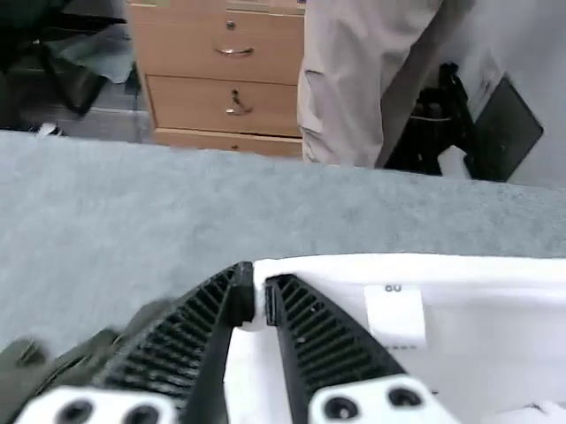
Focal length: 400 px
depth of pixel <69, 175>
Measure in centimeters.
46.4 centimeters.
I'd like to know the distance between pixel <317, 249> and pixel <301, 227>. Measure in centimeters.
3.0 centimeters.
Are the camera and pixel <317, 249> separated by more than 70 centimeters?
No.
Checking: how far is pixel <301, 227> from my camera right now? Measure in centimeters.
39.5 centimeters.
